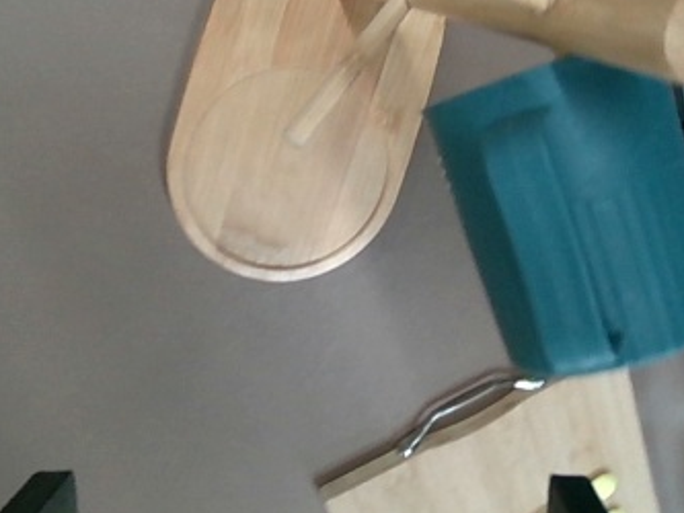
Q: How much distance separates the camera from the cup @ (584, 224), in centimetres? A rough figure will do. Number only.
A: 23
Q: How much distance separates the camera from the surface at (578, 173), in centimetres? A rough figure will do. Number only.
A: 23
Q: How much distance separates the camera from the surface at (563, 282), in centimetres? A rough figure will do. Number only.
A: 23
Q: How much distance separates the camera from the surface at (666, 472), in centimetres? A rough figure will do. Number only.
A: 65
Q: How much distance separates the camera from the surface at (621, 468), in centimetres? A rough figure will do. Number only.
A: 62
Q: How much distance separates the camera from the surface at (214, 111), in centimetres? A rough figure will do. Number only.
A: 43
